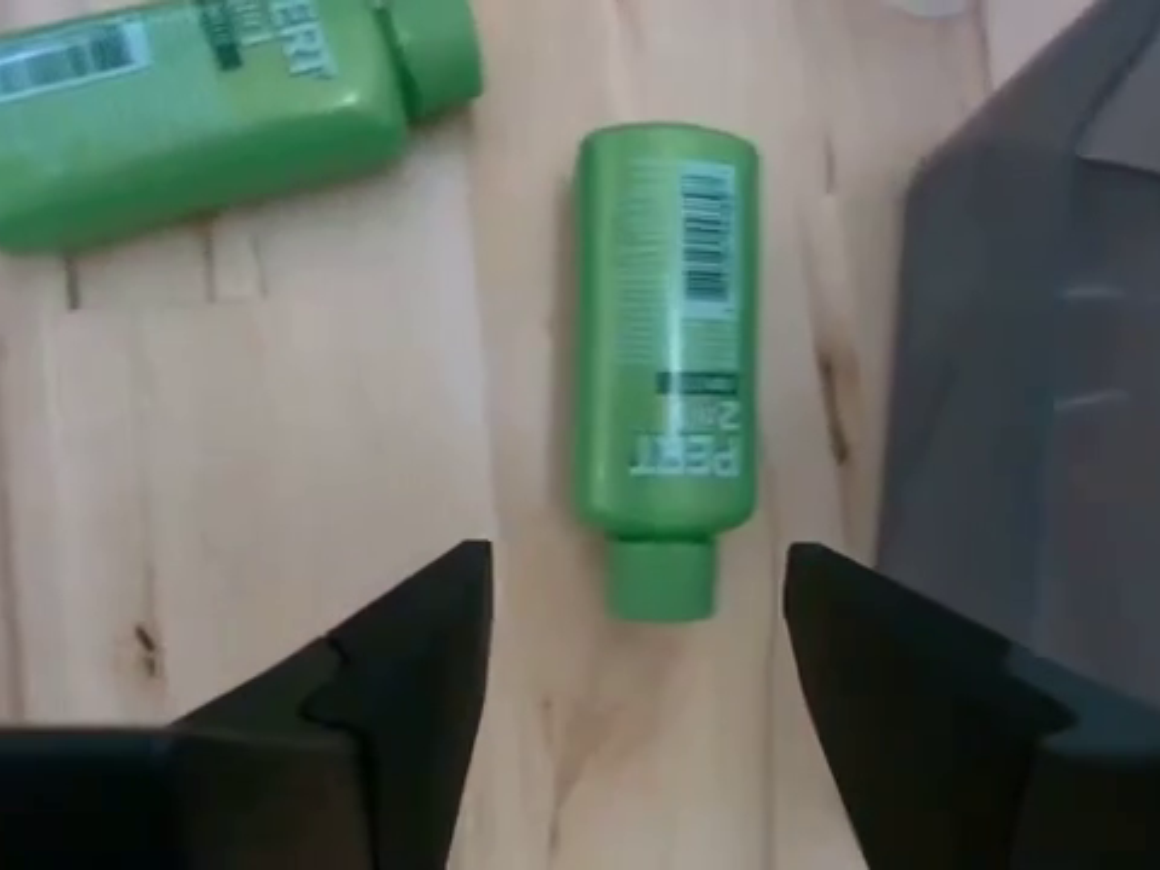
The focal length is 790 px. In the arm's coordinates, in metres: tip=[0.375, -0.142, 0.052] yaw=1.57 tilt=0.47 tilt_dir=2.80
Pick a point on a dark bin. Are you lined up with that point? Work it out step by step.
Dark bin: pixel (1110, 363)
Spot straight below the gripper: (572, 547)
Gap right in the picture ≈ 0.128 m
Gap up in the picture ≈ 0.042 m
Picture right, in the arm's axes = (cos(yaw), sin(yaw)) = (cos(1.57), sin(1.57)) = (0.001, 1.000)
Picture up, in the arm's axes = (-sin(yaw), cos(yaw)) = (-1.000, 0.001)
Move = gap right * picture right + gap up * picture up = 0.128 * (0.001, 1.000) + 0.042 * (-1.000, 0.001) = (-0.042, 0.128) m
Target = tip + move = (0.375, -0.142) + (-0.042, 0.128) = (0.333, -0.014) m
Distance to move = sqrt((-0.042)^2 + 0.128^2) = 0.135 m
Lined up (within 0.02 m)? 0.135 >= 0.02, so no
